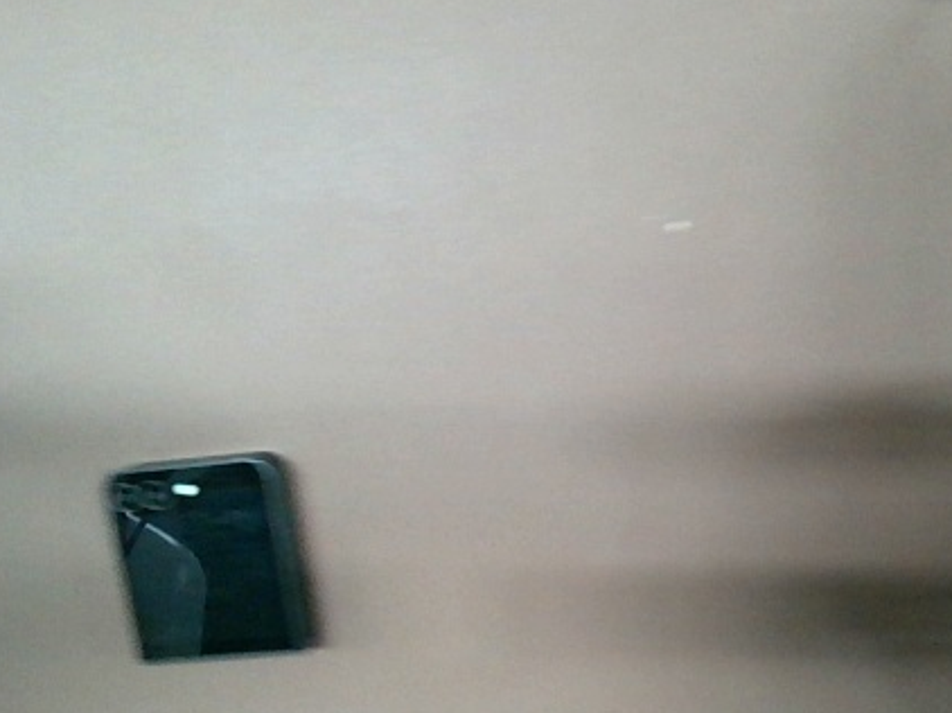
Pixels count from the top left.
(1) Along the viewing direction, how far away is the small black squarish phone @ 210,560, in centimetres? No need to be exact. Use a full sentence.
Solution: The distance from the camera to the small black squarish phone @ 210,560 is 36 centimetres.
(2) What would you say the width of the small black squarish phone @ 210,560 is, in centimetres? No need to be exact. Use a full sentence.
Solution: The real width of the small black squarish phone @ 210,560 is roughly 8 centimetres.
